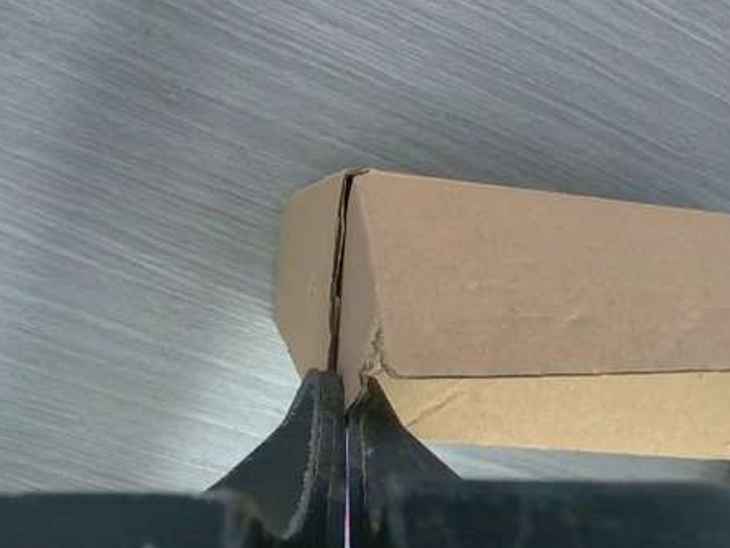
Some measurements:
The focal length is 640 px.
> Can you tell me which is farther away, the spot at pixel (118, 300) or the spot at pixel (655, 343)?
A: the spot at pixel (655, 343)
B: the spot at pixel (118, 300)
B
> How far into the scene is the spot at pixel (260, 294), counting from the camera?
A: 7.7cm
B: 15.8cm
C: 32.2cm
C
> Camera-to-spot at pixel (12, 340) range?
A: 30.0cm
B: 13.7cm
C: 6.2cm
A
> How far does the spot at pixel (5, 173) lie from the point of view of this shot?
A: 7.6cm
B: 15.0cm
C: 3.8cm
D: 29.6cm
D
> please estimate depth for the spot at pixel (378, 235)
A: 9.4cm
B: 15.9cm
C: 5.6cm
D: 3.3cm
B
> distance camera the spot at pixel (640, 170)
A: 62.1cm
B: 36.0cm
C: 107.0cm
B
